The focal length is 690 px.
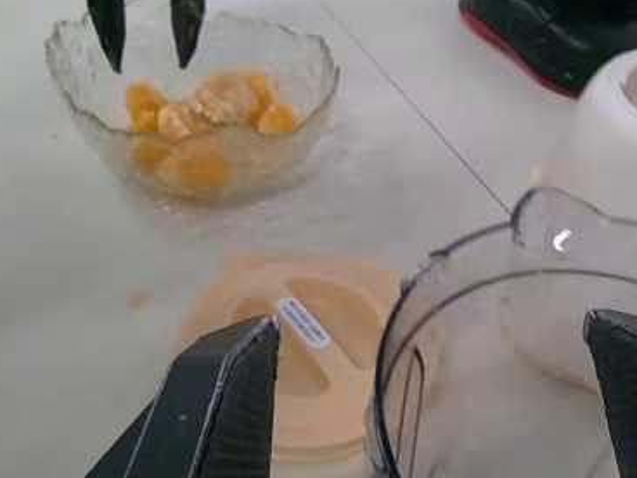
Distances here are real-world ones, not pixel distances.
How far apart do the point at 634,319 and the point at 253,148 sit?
1.115 feet

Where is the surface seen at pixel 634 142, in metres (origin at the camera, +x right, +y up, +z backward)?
(0.136, 0.042, -0.286)

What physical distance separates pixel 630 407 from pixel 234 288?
308 mm

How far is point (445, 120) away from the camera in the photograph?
0.562 m

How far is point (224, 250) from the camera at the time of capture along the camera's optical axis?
41.5 centimetres

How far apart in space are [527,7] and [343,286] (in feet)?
1.160

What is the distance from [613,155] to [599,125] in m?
0.018

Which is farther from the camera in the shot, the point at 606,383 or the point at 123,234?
the point at 123,234

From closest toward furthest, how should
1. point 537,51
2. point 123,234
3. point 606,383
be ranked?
1. point 606,383
2. point 123,234
3. point 537,51

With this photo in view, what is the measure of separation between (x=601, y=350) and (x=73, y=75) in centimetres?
42.1

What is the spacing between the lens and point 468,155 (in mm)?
523

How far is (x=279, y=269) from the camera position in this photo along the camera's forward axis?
383 millimetres

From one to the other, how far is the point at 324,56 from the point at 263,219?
0.122m

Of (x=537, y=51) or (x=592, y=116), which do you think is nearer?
(x=592, y=116)

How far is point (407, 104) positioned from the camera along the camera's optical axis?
57.7 cm

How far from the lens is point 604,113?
300mm

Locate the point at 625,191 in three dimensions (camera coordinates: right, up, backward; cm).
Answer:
(13.1, 2.0, -28.1)

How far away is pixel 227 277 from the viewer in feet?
1.280

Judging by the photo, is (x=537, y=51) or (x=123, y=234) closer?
(x=123, y=234)

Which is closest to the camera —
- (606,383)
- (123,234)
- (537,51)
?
(606,383)

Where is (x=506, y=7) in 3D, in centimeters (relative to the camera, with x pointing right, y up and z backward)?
(16.9, 20.6, -61.2)

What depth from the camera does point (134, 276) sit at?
1.303ft

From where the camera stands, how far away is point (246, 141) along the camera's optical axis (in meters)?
0.406
